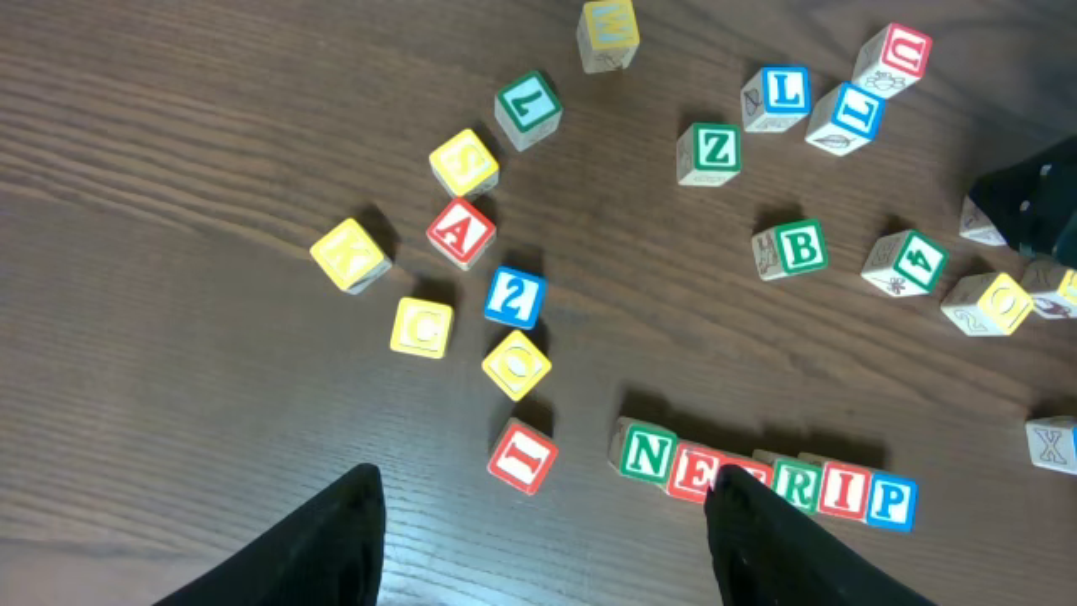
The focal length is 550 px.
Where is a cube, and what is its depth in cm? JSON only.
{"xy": [906, 260], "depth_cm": 33.5}
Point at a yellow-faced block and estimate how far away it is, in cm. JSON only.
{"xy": [517, 367], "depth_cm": 30.8}
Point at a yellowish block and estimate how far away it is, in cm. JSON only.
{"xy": [354, 261], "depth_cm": 30.4}
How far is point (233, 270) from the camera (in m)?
0.325
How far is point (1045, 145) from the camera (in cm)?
38.5
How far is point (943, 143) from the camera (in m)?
0.377
